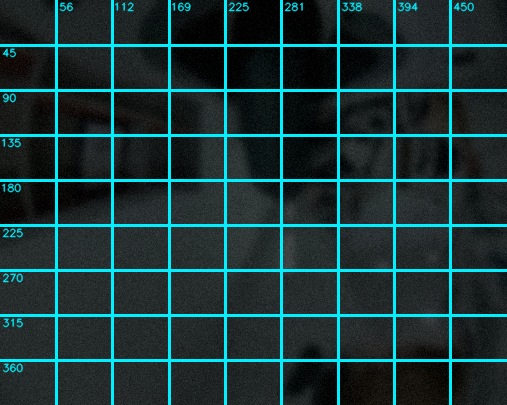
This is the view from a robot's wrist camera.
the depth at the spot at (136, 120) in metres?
0.39 m.
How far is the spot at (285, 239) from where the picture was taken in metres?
2.80 m.
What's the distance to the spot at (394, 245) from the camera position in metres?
3.38 m.
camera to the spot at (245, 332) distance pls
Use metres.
1.52 m.
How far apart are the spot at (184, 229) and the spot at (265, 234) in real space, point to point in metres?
2.88 m.
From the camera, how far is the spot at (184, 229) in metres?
0.87 m.
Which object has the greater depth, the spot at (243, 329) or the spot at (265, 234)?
The spot at (265, 234).
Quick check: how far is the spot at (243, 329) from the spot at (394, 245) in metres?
4.30 m.
